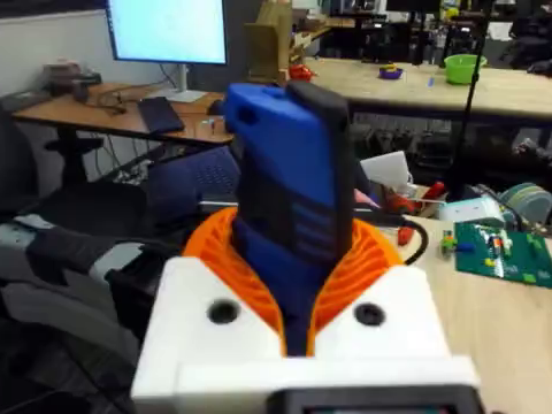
> the camera and the surface at column 148, row 244 more than 0.9m apart?
No.
> Estimate depth: the surface at column 405, row 62. In meters, please. Digits only.
2.7
> What's the range from the camera to the surface at column 545, row 68, in meters? Digits only.
2.4
> Which is more close to camera, the surface at column 427, row 100 or the surface at column 424, row 71?
surface at column 427, row 100
